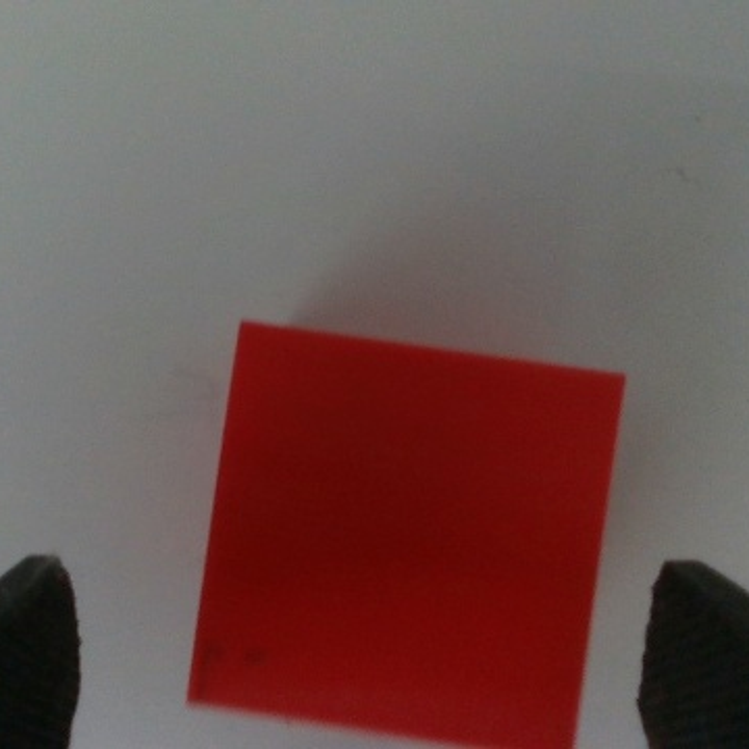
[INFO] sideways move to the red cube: right by 8 millimeters
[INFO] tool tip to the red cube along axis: 24 millimeters
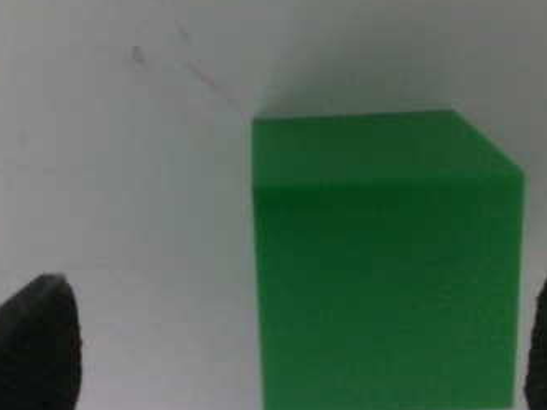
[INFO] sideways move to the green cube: right by 11 millimeters
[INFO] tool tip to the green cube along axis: 26 millimeters
